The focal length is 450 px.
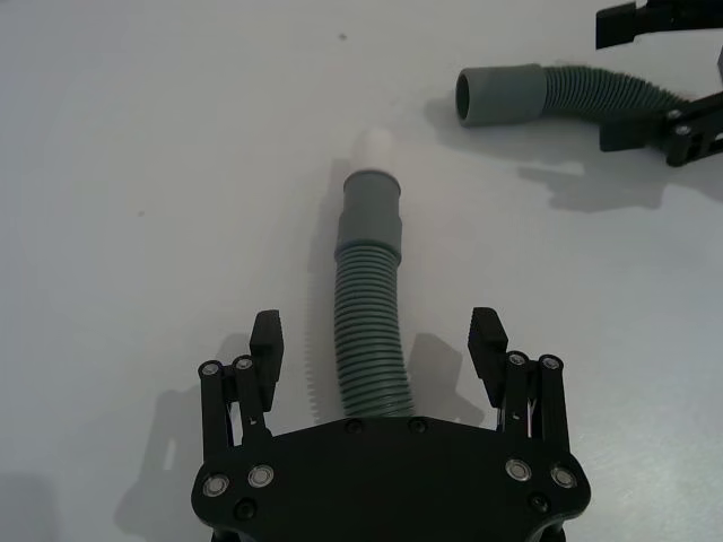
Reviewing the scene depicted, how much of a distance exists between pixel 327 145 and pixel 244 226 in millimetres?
61

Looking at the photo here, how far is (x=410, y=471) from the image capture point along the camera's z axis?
94 mm

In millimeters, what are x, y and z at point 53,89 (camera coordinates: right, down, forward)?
(-131, -79, 188)

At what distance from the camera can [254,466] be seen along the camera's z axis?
0.094m

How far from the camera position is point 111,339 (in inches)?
5.60

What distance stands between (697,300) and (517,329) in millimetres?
102

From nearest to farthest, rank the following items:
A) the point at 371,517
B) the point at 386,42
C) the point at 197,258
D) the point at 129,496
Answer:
1. the point at 371,517
2. the point at 129,496
3. the point at 197,258
4. the point at 386,42

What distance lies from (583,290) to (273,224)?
14.1 cm

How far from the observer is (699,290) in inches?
8.45

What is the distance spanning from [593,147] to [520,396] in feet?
0.611

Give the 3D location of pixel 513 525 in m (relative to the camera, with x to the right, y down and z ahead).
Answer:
(0.029, 0.048, 0.084)

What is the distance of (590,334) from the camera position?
0.189 meters

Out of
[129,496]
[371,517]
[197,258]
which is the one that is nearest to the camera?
[371,517]

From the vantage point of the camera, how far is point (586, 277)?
20.6 cm

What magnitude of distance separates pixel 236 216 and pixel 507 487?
5.33 inches

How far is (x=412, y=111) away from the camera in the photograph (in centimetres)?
23.8

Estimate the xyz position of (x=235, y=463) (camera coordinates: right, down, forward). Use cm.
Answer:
(-2.7, 4.1, 9.5)

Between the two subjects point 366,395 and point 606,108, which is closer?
point 366,395

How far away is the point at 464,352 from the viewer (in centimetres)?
17.0

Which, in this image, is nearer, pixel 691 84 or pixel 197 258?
pixel 197 258

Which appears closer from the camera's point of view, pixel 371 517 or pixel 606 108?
pixel 371 517

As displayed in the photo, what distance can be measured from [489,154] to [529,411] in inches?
5.81

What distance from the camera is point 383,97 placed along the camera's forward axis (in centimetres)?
23.7
